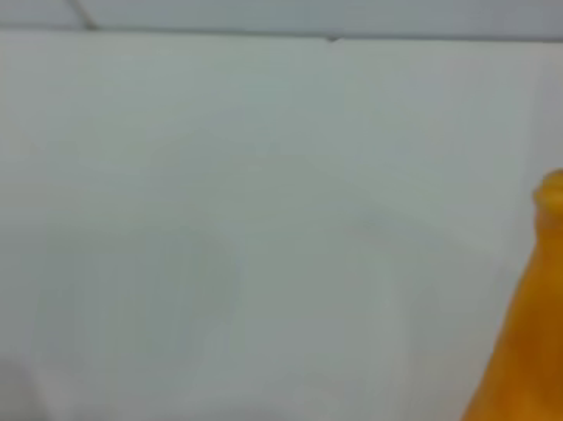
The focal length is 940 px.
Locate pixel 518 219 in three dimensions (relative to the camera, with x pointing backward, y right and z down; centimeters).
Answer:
(-31.1, 7.8, 0.3)

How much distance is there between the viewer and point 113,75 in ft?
1.315

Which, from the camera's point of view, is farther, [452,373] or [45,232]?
[45,232]

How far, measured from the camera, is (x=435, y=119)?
1.117 ft

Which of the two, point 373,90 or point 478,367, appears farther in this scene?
point 373,90

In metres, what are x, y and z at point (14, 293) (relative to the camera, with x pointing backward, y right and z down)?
(-0.357, -0.102, 0.032)

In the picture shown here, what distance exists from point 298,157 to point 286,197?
0.017m

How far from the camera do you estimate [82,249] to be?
1.174 ft

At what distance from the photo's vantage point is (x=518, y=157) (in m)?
0.323

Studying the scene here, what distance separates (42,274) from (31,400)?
5.1cm

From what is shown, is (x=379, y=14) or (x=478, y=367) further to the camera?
(x=379, y=14)

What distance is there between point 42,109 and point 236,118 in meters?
0.092

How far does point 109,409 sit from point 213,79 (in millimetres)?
141

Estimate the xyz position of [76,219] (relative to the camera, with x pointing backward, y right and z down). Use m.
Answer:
(-0.367, -0.080, 0.003)

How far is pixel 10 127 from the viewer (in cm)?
40.3

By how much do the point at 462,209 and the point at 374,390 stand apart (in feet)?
0.229

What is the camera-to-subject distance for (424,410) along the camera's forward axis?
11.31 inches

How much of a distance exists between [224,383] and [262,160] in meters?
0.089

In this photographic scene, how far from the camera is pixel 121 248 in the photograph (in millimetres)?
353

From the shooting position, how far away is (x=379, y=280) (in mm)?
314

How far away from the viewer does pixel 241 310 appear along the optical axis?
0.324 m
